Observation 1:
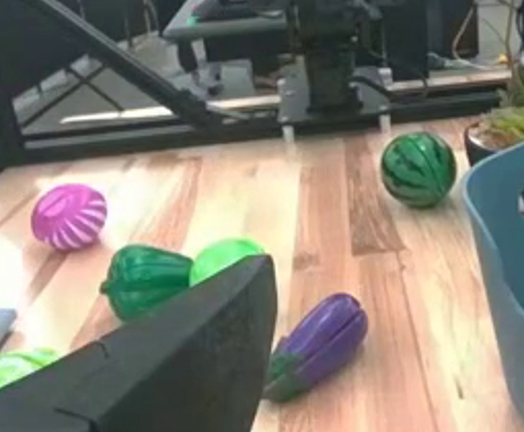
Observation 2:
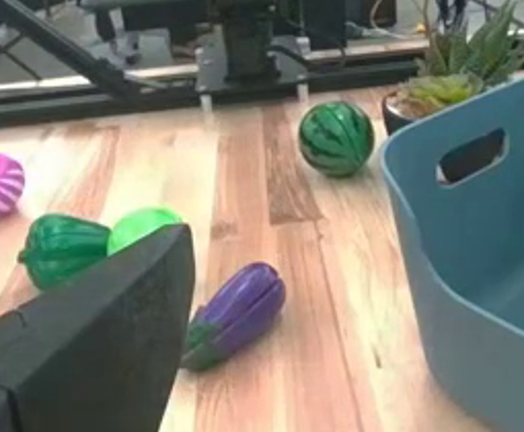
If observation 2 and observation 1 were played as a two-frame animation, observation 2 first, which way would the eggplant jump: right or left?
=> right
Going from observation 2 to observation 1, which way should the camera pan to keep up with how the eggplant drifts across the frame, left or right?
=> right
